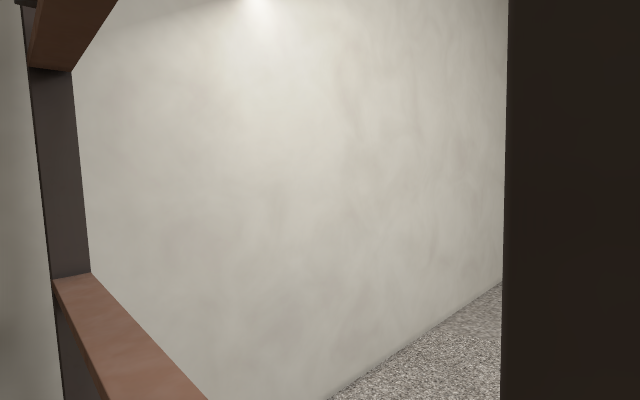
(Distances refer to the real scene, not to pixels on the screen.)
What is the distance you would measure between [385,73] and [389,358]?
69.69 inches

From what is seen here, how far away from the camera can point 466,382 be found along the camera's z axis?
191.2 centimetres

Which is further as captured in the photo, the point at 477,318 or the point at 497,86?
the point at 497,86

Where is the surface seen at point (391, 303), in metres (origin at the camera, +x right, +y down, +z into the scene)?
(0.457, 0.662, 2.174)

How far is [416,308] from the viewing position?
238.6 centimetres

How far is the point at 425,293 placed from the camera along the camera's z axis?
2.461 metres

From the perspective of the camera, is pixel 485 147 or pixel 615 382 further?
pixel 485 147

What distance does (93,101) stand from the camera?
3.401 ft

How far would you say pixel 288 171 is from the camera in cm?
155.8

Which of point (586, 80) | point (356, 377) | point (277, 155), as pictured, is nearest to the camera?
point (586, 80)

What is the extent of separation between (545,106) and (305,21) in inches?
68.27

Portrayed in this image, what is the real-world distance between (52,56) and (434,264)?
95.70 inches

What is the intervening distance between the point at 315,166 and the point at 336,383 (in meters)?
1.185

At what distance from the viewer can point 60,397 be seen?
1.017 meters

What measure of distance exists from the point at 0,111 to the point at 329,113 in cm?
122.8

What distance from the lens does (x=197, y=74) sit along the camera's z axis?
1.250m

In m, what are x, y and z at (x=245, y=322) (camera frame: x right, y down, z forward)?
(-0.316, 0.520, 1.442)

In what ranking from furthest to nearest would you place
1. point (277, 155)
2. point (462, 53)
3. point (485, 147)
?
point (485, 147) → point (462, 53) → point (277, 155)

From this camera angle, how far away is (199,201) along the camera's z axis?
1.279m

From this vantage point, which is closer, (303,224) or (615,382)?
(615,382)

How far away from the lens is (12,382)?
0.942 m

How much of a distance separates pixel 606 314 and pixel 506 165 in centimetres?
2.7

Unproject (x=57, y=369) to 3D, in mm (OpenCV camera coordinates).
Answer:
(-779, 503, 1009)
